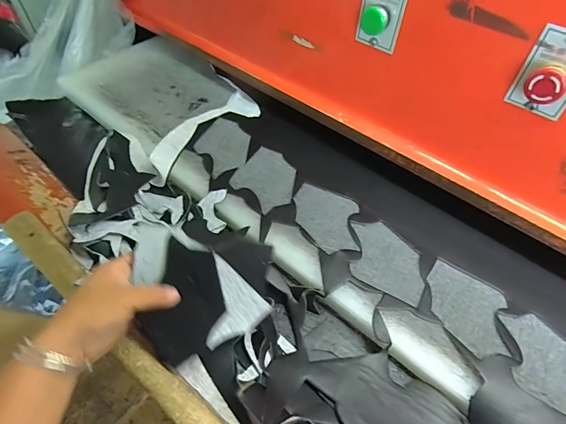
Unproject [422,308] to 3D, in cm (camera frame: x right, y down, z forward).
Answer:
(18.4, 12.8, 47.5)

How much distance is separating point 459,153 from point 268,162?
0.989 ft

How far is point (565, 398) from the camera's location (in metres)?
0.413

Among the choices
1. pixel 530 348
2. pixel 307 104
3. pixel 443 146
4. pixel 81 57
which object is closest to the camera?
pixel 530 348

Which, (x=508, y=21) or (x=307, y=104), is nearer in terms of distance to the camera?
(x=508, y=21)

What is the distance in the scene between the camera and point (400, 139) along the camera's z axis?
56.1 centimetres

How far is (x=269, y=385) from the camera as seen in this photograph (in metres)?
0.421

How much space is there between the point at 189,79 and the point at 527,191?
0.646m

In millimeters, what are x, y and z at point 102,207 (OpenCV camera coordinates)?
(-283, -7, 565)

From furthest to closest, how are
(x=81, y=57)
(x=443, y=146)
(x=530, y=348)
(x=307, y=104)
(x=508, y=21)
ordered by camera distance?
(x=81, y=57)
(x=307, y=104)
(x=443, y=146)
(x=530, y=348)
(x=508, y=21)

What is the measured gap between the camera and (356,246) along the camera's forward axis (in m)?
0.530

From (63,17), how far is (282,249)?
26.16 inches

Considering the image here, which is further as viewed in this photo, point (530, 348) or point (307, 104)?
point (307, 104)

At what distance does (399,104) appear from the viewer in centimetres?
53.7

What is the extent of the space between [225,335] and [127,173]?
14.18 inches

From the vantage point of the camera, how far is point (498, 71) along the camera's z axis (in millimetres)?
420

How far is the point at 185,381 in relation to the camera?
1.319ft

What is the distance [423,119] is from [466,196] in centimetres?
12.9

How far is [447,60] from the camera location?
452 millimetres

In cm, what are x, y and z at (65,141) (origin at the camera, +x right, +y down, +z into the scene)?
(-42.9, -13.9, 70.9)

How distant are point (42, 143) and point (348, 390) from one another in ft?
2.317

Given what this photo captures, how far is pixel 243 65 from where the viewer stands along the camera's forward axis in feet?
2.278

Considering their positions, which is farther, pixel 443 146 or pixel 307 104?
pixel 307 104
